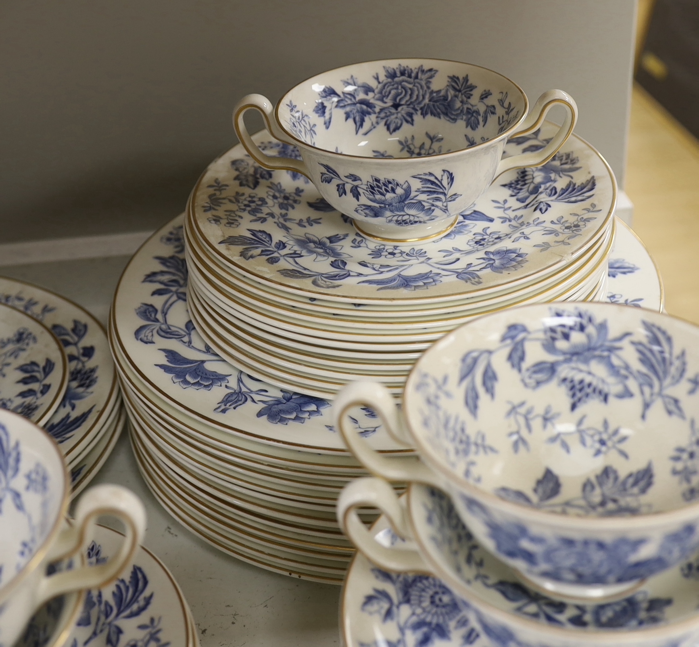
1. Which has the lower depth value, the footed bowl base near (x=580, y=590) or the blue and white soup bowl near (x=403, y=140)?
The footed bowl base is closest.
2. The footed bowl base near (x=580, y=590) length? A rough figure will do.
That's around 2 inches.
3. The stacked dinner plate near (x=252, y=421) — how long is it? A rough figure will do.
About 10 inches.
